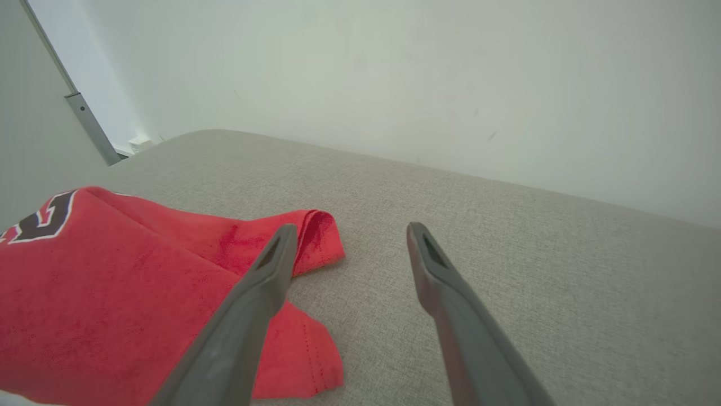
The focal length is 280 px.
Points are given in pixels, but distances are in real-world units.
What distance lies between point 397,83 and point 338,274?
1.268ft

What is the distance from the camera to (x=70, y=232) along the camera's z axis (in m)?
0.15

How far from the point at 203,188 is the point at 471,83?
410mm

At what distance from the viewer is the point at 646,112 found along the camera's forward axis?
0.34 metres

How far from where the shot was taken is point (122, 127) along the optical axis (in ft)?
3.11

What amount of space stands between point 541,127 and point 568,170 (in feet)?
0.27

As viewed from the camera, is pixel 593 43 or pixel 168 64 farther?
pixel 168 64

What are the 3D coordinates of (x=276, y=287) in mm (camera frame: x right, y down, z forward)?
(-27, 20, 88)

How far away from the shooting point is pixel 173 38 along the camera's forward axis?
649 mm

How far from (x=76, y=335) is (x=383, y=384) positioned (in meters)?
0.17

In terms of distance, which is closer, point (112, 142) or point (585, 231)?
point (585, 231)

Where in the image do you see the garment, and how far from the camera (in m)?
(113, 281), 0.153 m

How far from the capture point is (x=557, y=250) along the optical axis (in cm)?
22.7

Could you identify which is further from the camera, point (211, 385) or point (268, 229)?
point (268, 229)

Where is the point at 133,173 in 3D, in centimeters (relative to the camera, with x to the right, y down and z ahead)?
(-34.0, -7.5, 39.8)

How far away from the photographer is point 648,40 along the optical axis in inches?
11.94

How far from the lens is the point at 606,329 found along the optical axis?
0.563ft

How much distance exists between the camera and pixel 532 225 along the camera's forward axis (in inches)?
10.00
